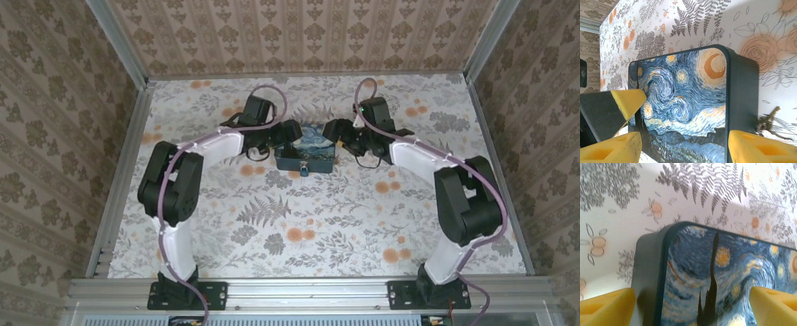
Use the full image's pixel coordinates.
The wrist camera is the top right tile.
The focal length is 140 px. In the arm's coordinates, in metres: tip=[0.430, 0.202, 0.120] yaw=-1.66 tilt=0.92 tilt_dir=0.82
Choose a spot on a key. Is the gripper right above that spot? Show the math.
Key: at (767, 121)
Where the gripper would land: (711, 128)
Offset right in the picture ≈ 0.020 m
Offset up in the picture ≈ -0.002 m
Picture right, in the arm's axes = (cos(yaw), sin(yaw)) = (cos(-1.66), sin(-1.66)) = (-0.089, -0.996)
Picture up, in the arm's axes = (-sin(yaw), cos(yaw)) = (0.996, -0.089)
Move = offset right × picture right + offset up × picture up = 0.020 × (-0.089, -0.996) + (-0.002) × (0.996, -0.089) = (-0.004, -0.020) m
Goal = tip + move = (0.430, 0.202) + (-0.004, -0.020) = (0.426, 0.182) m
Length of the move = √((-0.004)² + (-0.020)²) = 0.02040 m
Lined up (within 0.02 m)? 0.02040 ≥ 0.02, so no
